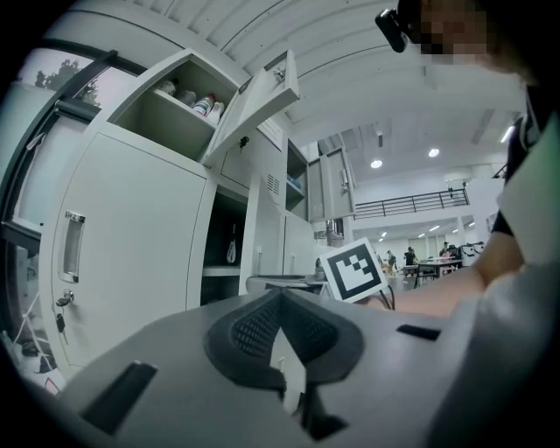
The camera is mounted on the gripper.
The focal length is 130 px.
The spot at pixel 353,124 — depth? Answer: About 46.4 inches
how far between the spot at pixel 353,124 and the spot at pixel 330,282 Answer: About 69.8 inches
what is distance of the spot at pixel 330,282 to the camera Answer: About 5.4 inches
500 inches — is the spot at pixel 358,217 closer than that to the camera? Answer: Yes
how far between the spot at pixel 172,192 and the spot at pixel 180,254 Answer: About 4.9 inches
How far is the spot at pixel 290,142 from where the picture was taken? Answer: About 26.4 inches
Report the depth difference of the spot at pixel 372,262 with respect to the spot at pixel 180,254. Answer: About -3.5 inches
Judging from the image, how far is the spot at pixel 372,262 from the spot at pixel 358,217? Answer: About 269.9 inches
